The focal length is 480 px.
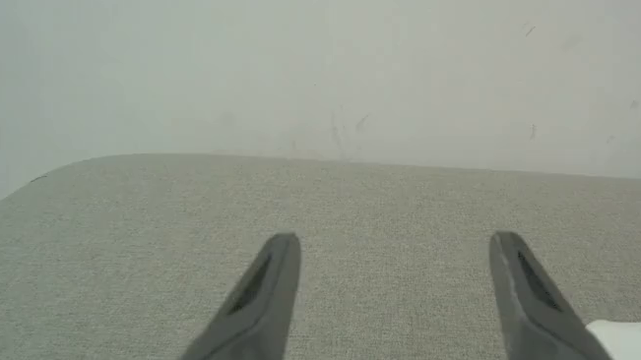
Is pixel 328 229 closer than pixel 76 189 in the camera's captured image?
Yes

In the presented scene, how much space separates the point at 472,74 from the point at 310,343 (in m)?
0.431

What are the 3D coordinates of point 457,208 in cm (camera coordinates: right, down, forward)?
(11.3, 2.4, 39.3)

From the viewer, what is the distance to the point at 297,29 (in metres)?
0.604

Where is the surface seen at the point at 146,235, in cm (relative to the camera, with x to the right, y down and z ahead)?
(-12.9, 4.2, 39.3)

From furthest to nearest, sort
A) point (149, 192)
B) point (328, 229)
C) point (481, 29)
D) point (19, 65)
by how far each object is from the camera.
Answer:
point (19, 65)
point (481, 29)
point (149, 192)
point (328, 229)

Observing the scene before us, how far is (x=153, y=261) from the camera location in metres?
0.362

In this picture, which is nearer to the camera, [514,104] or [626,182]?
[626,182]

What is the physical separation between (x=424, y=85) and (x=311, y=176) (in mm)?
227

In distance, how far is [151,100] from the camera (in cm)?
68.9

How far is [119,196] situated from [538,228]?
35.8 cm

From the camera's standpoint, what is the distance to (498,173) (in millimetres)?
456

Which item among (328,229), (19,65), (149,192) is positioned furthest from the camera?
(19,65)

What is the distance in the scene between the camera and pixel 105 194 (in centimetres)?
46.9

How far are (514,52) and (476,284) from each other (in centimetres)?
37.2

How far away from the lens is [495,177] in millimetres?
447

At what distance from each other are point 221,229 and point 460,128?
14.41 inches

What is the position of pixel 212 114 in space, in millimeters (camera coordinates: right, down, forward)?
(-142, -87, 683)

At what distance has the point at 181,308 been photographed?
1.031ft

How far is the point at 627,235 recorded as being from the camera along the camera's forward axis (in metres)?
0.341

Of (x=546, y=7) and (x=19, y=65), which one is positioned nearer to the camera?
(x=546, y=7)

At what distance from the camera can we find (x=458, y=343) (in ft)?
0.860

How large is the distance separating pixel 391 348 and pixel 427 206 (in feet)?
0.523
